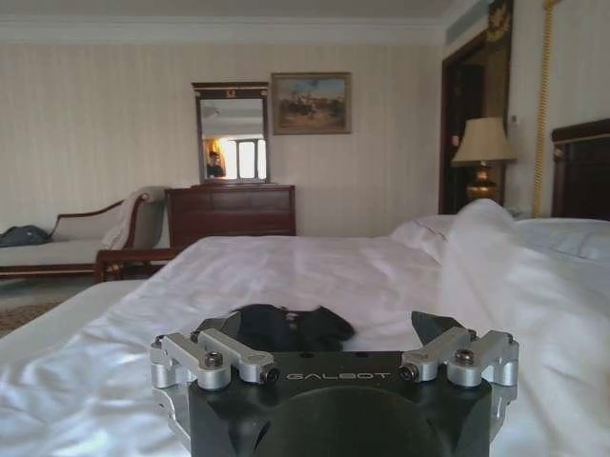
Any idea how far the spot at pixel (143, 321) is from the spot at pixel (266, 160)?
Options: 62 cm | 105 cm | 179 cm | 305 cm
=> 305 cm
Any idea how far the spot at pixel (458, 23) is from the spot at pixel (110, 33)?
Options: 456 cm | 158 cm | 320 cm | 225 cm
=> 320 cm
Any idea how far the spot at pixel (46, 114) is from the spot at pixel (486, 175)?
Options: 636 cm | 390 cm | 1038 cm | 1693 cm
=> 390 cm
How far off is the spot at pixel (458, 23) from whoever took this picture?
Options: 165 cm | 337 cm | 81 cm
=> 337 cm
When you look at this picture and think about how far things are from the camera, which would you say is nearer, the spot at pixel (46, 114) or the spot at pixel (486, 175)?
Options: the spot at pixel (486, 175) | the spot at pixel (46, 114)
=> the spot at pixel (486, 175)
